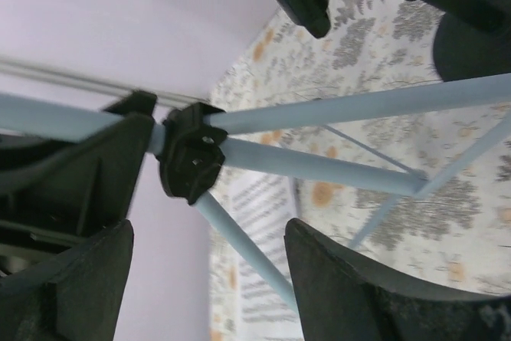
> Relative to where the hand is now, is the paper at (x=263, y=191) left or right?
Right.
> After going 10 cm forward, am I still short of the round-based black holder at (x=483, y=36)? (yes/no)
Yes.
> The round-based black holder on the left side of the tool? (yes/no)
No.
